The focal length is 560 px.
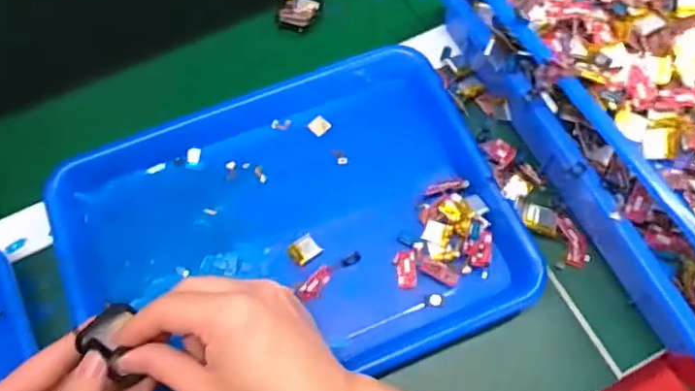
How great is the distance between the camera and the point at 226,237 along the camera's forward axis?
0.454 metres

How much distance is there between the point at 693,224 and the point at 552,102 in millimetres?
129

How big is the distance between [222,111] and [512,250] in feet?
0.848

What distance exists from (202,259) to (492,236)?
0.750ft

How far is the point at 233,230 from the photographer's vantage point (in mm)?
457

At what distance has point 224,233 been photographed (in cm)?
45.4

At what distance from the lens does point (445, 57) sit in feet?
1.688

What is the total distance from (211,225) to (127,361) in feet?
0.532

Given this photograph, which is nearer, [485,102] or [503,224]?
[503,224]

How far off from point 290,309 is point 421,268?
157mm

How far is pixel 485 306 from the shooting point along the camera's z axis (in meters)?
0.411

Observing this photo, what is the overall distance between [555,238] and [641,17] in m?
0.170

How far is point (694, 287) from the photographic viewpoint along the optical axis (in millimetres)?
378

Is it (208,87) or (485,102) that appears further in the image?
(208,87)

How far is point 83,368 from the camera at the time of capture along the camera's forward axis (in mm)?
307

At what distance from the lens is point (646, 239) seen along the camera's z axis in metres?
0.391

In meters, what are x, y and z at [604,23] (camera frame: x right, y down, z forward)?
(0.185, -0.124, 0.413)

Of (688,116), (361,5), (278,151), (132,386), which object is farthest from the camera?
(361,5)

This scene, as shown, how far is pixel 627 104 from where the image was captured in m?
0.384

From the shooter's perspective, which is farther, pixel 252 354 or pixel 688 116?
pixel 688 116

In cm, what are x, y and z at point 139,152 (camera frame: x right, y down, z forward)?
(-16.7, -3.4, 45.8)

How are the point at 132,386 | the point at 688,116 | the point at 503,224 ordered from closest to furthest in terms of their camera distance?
the point at 132,386 → the point at 688,116 → the point at 503,224

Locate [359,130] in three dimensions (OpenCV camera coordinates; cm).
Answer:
(1.0, -5.5, 48.7)
